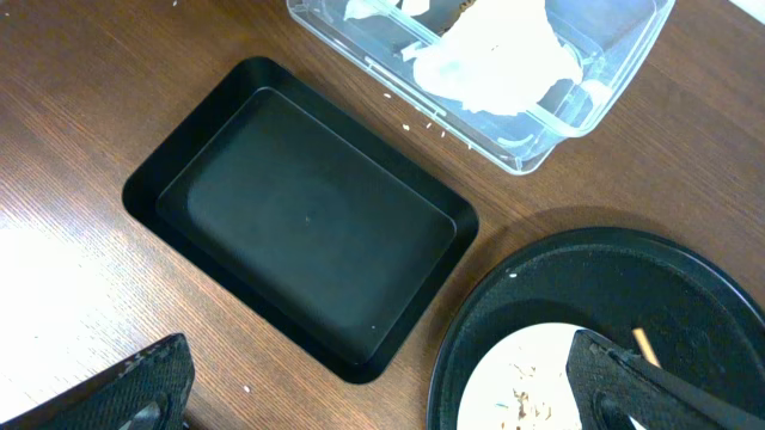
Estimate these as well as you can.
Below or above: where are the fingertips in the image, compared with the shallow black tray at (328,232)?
below
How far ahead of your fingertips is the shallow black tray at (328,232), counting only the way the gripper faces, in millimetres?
258 mm
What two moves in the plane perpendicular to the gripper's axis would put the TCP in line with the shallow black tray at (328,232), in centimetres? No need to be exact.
5 cm to the left / 11 cm down
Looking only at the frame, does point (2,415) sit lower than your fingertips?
yes
